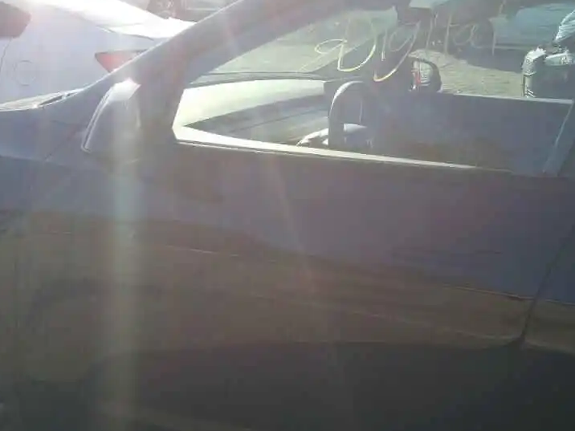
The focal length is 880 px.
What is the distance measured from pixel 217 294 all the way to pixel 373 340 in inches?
16.5

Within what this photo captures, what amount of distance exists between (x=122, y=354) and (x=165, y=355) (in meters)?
0.13

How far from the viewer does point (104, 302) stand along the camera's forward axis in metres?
2.29

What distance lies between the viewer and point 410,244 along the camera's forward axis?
1.89m

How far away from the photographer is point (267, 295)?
2065 mm

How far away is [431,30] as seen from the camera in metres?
2.38

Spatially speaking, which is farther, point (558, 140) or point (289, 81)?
point (289, 81)

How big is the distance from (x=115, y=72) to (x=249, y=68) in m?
0.36

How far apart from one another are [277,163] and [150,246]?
381 mm

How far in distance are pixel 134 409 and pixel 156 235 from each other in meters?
0.48

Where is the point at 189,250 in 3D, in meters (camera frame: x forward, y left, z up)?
(2.15, 0.24, -0.08)

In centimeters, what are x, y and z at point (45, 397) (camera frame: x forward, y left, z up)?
(243, 66, -50)

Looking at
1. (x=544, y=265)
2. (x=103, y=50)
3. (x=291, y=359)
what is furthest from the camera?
(x=103, y=50)

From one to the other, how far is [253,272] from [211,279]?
0.12m

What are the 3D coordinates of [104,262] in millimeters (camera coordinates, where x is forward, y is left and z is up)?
(2269, 461, -121)

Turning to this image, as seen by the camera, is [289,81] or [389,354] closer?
[389,354]

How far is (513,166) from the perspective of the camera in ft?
6.32

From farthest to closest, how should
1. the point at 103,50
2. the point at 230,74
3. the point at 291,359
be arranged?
the point at 103,50
the point at 230,74
the point at 291,359

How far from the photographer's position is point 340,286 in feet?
6.44

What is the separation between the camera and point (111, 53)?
5.37 m

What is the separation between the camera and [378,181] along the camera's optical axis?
1984 millimetres

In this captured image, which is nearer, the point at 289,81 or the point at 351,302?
the point at 351,302

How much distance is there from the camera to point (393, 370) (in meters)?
1.94
